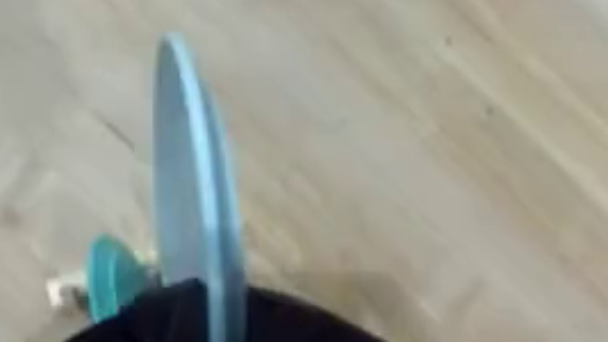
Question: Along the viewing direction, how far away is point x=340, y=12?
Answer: Somewhere near 56.1 cm.

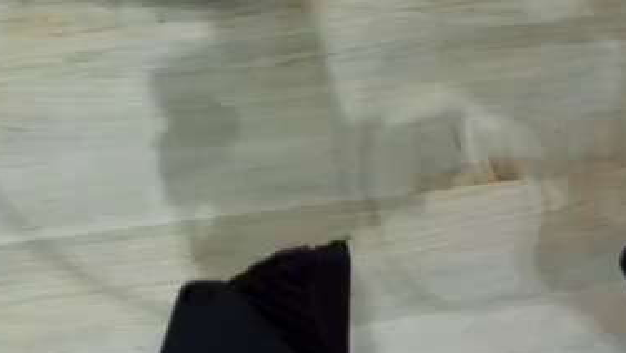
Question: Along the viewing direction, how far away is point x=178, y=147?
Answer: Somewhere near 38.1 cm.

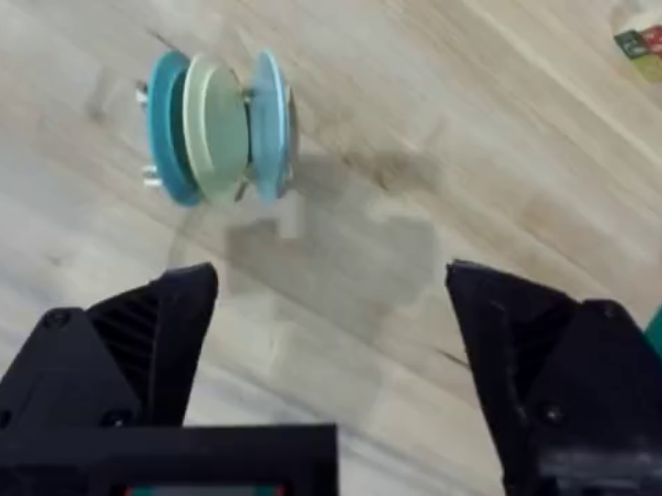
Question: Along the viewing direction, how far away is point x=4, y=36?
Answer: Somewhere near 39.9 cm.

